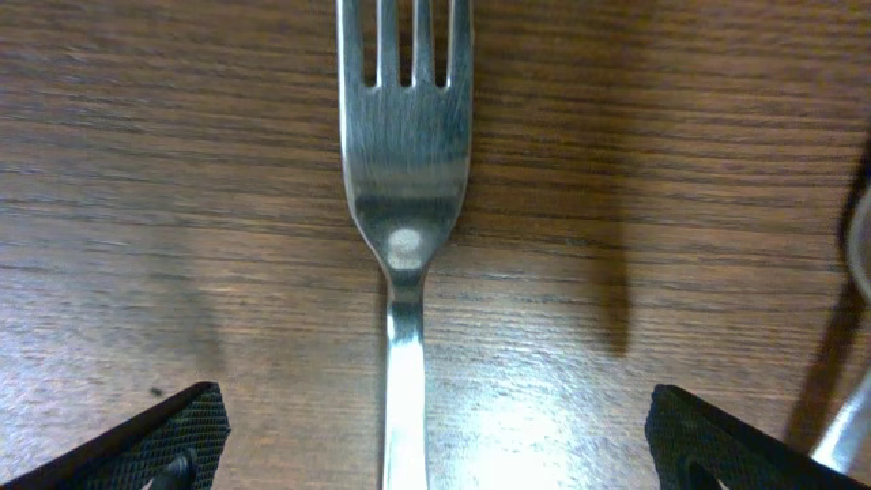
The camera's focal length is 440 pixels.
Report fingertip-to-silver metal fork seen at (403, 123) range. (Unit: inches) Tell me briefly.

About 2.3 inches from the silver metal fork seen at (403, 123).

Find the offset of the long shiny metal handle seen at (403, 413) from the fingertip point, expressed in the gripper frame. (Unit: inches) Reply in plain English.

Should be 0.3 inches to the left, 0.5 inches down and 0.4 inches forward.

